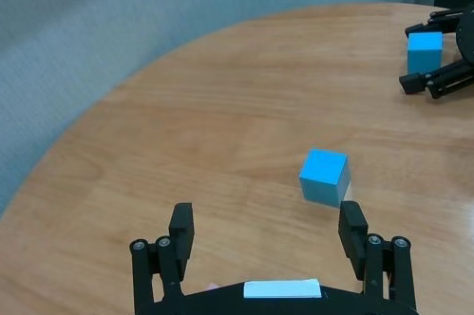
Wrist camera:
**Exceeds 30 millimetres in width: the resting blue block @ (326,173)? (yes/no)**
yes

